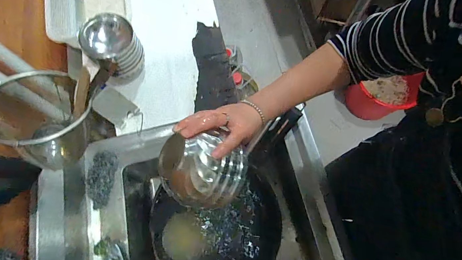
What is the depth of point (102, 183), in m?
0.600
